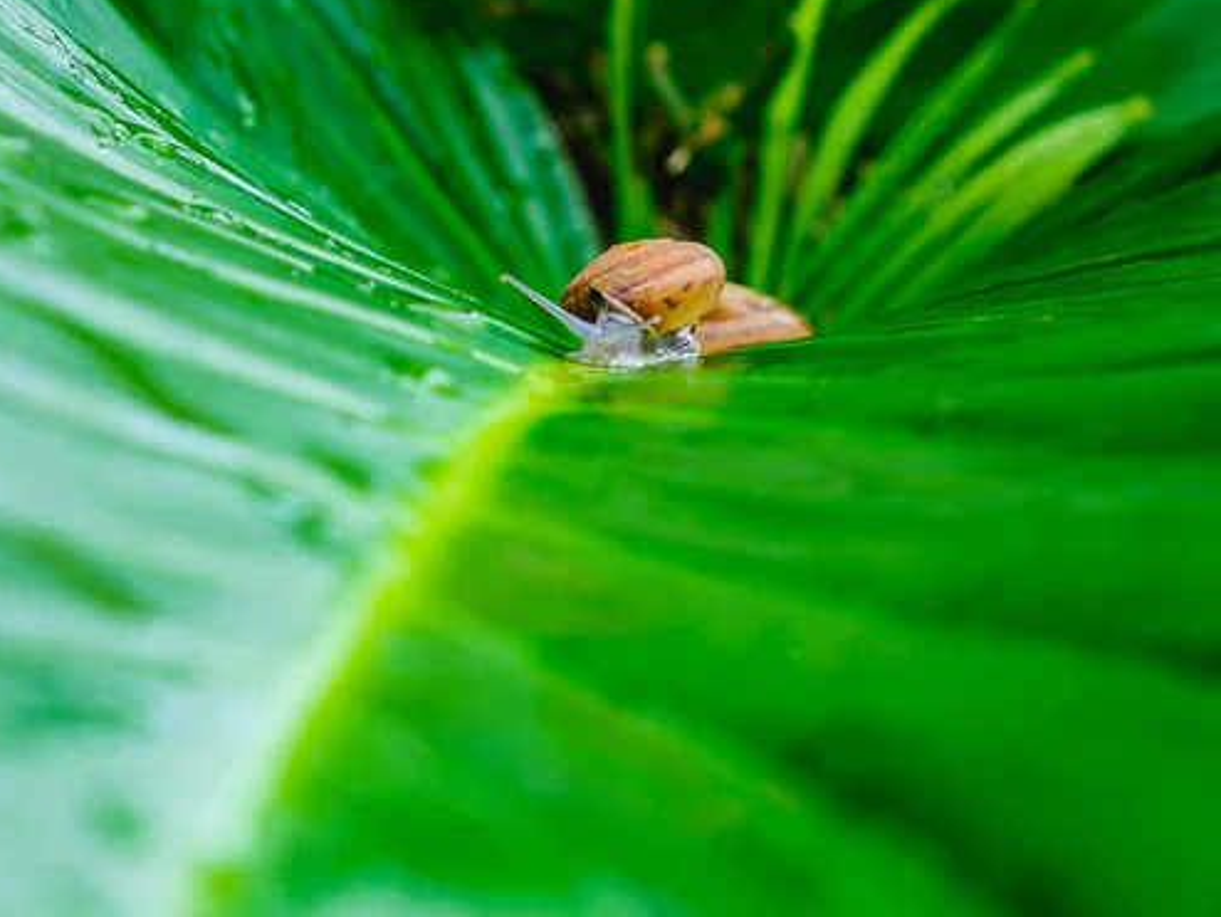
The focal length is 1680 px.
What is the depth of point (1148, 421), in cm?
13.9
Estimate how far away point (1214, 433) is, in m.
0.136
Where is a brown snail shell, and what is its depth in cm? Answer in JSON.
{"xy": [651, 283], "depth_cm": 20.1}
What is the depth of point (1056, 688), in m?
0.116
